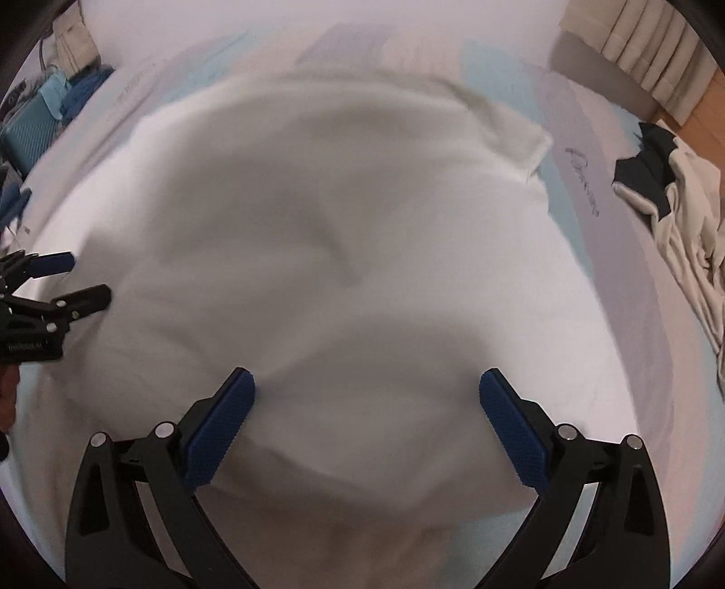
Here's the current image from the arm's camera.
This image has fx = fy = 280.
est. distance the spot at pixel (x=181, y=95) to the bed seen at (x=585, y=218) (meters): 0.679
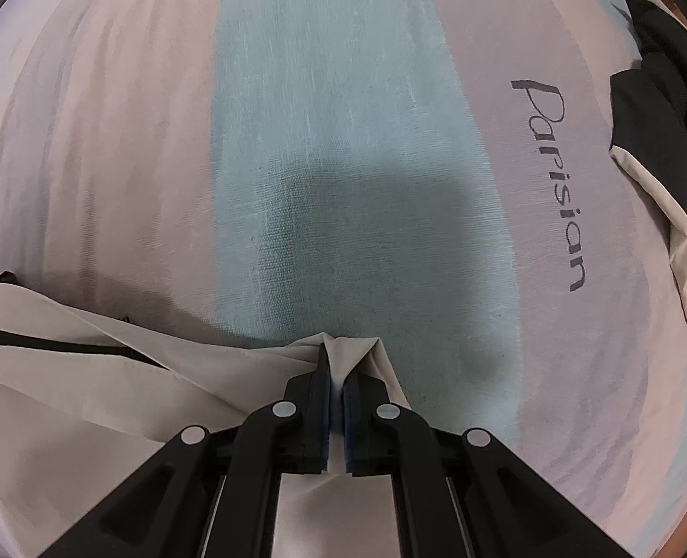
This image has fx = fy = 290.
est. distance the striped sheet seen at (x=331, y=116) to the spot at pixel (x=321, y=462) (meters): 0.134
